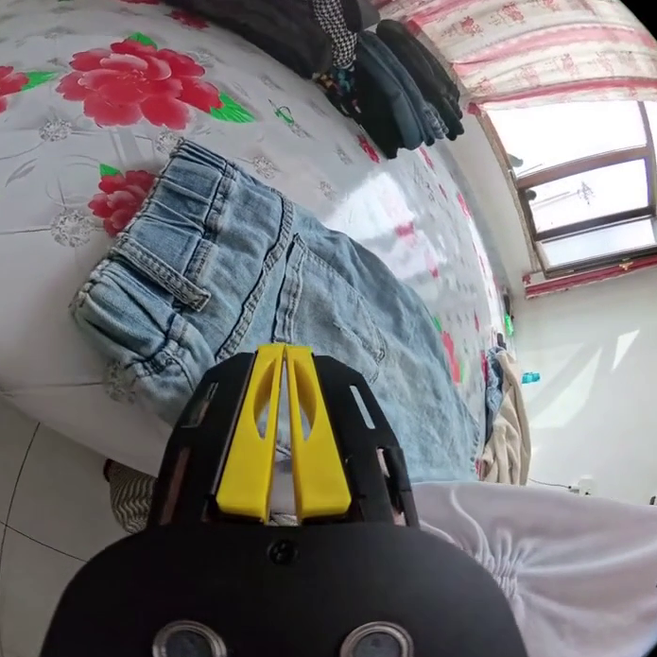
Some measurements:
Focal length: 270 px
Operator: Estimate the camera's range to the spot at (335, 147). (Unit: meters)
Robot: Close to 0.478 m.
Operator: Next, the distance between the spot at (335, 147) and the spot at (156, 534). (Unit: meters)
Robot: It's about 0.607 m.
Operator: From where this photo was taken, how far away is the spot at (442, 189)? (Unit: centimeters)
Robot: 124.7 cm from the camera.
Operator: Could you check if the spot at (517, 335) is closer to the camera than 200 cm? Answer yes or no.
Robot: no
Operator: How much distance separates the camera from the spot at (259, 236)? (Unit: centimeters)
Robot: That's 21.0 cm.
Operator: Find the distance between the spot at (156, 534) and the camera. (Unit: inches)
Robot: 1.5 in from the camera.
